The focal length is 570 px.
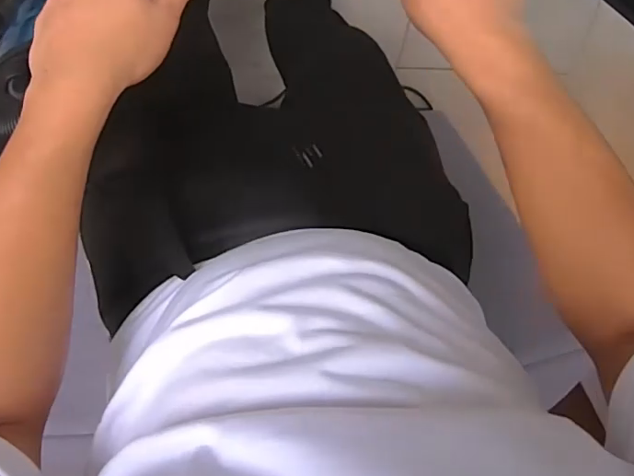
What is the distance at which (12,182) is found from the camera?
27.9cm

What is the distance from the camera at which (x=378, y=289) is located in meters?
0.320

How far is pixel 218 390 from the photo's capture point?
0.276 meters

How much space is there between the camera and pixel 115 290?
462mm

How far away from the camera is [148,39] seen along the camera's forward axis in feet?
1.073

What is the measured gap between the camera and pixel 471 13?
1.049 feet

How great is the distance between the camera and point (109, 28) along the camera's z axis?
30.3cm

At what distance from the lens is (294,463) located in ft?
0.718
